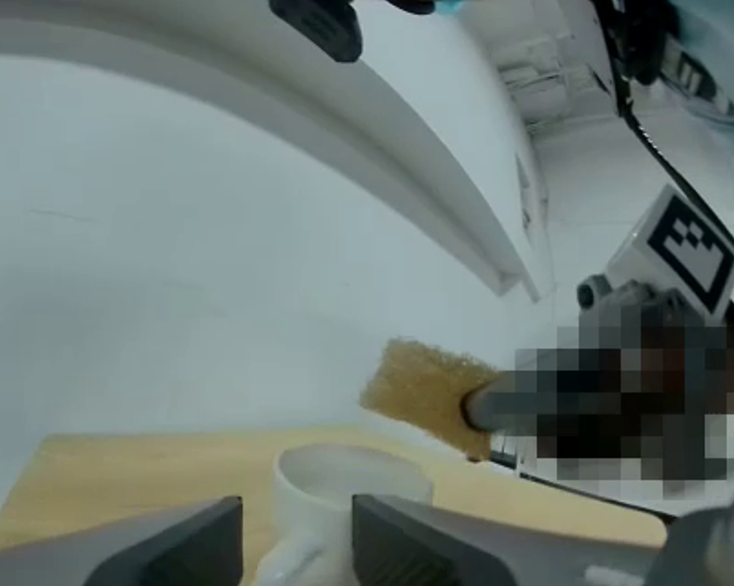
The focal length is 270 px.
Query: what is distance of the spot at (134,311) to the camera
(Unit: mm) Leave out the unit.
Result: 295
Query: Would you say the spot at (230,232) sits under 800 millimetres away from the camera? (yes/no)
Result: yes
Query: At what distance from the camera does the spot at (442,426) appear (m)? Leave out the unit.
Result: 0.146
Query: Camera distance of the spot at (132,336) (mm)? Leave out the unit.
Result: 288
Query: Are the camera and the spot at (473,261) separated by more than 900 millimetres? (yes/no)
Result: yes
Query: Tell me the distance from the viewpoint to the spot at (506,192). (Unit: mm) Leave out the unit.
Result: 1332
